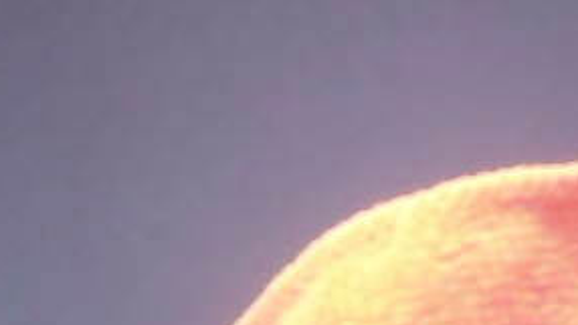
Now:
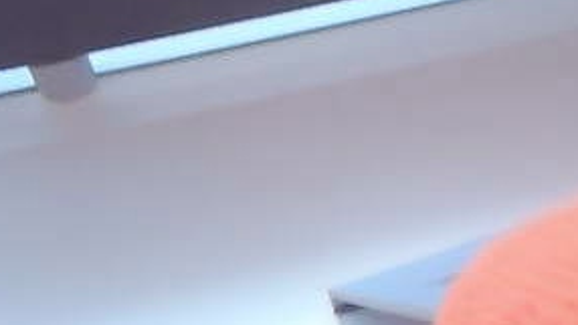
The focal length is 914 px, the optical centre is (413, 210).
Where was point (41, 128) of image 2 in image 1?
out of view
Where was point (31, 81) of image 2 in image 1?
out of view
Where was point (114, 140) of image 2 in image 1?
out of view
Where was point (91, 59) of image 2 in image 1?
out of view
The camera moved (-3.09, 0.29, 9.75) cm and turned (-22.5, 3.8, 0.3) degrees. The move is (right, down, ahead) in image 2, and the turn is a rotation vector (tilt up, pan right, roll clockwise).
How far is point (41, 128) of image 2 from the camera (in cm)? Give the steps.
Same point in image 1: out of view, so can't triangulate
Depth by eye ≈ 37.4 cm
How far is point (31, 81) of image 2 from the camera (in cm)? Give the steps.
Same point in image 1: out of view, so can't triangulate
Depth by eye ≈ 38.8 cm
